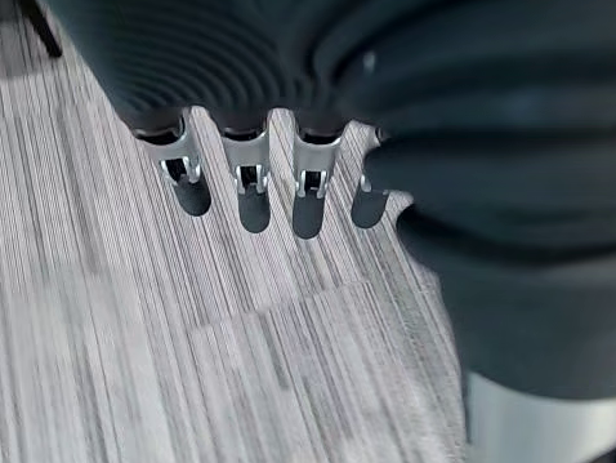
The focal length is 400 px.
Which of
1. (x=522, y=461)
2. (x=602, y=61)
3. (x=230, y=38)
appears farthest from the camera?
(x=522, y=461)

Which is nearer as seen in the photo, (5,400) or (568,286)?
(568,286)

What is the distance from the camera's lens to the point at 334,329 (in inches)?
22.94

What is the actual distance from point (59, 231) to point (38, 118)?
20.3 centimetres

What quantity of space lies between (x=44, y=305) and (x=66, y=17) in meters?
0.602

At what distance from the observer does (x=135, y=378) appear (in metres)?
0.526

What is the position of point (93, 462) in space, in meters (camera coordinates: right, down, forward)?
(-0.279, 0.299, 0.481)

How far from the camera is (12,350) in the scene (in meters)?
0.521

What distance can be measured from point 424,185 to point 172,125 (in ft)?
0.231

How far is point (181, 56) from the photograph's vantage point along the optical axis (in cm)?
7.3

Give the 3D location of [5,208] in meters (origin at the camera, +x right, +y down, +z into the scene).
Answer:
(-0.453, -0.034, 0.598)

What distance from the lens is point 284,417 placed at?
52.9 cm

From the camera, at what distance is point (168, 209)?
0.627m

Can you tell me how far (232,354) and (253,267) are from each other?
13.2cm

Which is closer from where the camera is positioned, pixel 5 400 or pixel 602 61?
pixel 602 61

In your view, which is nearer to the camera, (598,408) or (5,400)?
(598,408)

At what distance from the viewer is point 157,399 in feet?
1.703

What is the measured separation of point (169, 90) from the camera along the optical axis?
0.083 meters

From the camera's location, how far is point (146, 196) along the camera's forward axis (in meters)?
0.632

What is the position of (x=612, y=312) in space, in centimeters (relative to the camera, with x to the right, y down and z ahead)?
(4.5, 1.2, 6.2)

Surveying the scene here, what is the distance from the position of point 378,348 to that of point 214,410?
0.817 feet

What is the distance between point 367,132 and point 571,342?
2.225 ft

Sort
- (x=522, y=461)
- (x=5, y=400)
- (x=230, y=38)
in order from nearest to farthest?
1. (x=230, y=38)
2. (x=522, y=461)
3. (x=5, y=400)
